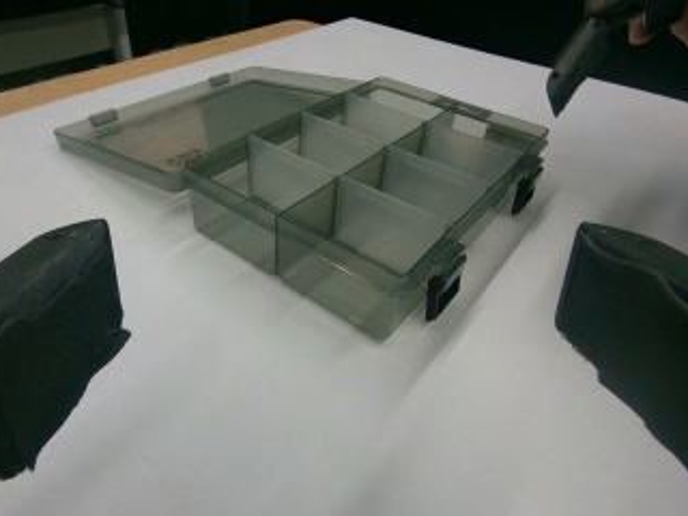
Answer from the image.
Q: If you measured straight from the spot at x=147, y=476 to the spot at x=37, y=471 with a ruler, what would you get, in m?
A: Somewhere around 0.037 meters.
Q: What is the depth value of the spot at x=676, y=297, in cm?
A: 7.0 centimeters from the camera.
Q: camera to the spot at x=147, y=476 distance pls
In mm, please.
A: Roughly 154 millimeters.
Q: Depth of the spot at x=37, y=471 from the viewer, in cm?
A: The spot at x=37, y=471 sits about 15.0 centimeters away.
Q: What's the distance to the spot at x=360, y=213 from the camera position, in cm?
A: That's 24.3 centimeters.
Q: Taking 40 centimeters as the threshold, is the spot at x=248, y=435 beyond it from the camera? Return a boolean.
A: False
